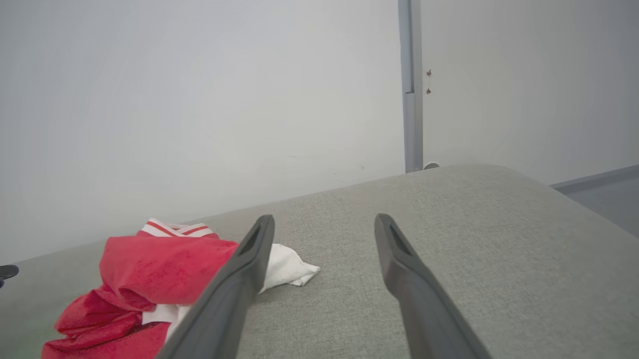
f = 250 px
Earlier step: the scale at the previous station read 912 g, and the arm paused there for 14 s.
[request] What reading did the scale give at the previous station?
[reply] 912 g
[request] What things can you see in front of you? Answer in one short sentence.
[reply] I can see a crumpled red and white garment on a grey surface, with pale walls and a grey vertical post behind it.
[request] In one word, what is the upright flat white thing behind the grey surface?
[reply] Wall
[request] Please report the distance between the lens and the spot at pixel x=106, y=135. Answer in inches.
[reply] 18.6
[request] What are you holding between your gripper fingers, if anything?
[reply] Nothing, the gripper is empty
